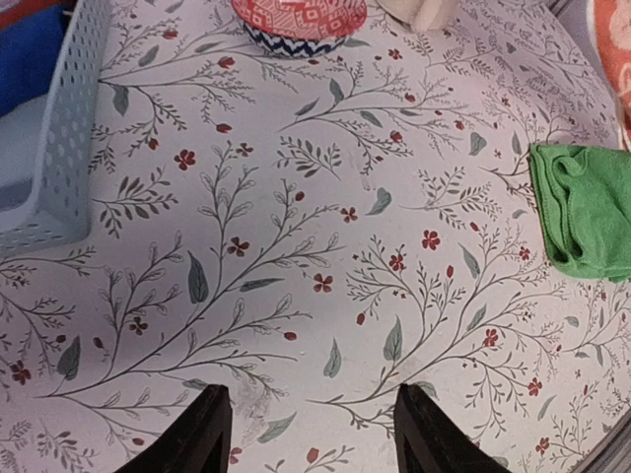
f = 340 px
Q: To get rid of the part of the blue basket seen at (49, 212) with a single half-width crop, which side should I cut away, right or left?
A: Left
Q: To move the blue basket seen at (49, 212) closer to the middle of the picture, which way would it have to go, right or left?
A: Right
